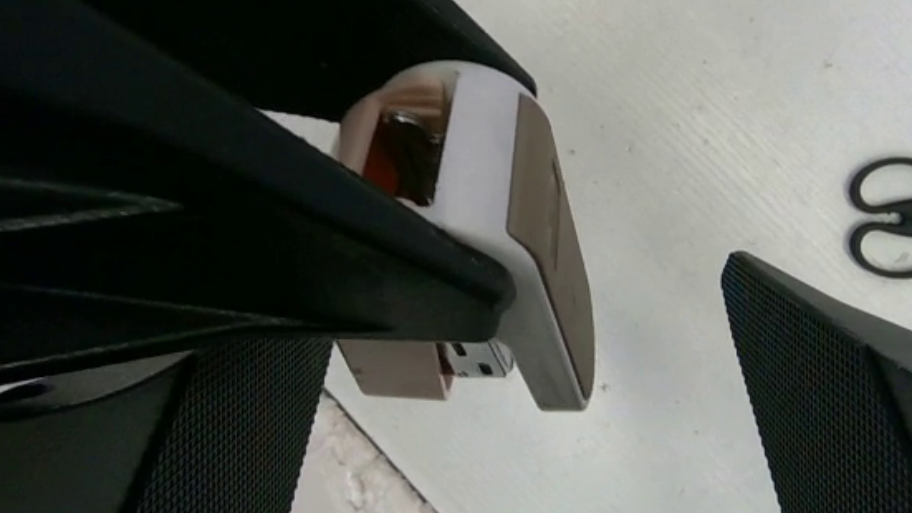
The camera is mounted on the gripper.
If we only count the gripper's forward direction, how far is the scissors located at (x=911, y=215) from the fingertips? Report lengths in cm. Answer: 10.4
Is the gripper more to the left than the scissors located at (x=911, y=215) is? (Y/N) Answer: Y
